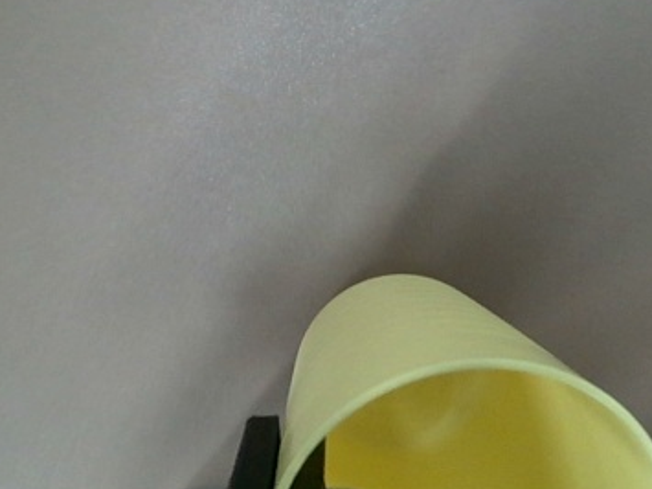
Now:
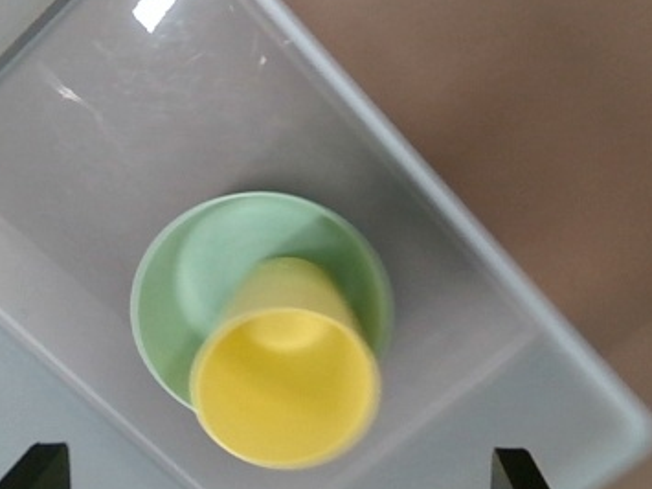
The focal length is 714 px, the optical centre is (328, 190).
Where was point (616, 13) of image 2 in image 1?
out of view
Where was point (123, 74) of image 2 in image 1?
out of view
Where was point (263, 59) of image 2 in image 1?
out of view
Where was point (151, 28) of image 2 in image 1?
out of view
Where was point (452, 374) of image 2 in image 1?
out of view
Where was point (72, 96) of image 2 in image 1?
out of view
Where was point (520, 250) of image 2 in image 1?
out of view
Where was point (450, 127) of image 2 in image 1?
out of view
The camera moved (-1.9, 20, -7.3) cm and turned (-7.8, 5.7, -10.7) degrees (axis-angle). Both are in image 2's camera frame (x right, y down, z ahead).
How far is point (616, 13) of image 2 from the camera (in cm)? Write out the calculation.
Match in image 1: out of view, so can't triangulate
Depth ≈ 34.5 cm
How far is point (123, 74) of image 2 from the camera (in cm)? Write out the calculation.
Match in image 1: out of view, so can't triangulate
Depth ≈ 34.6 cm
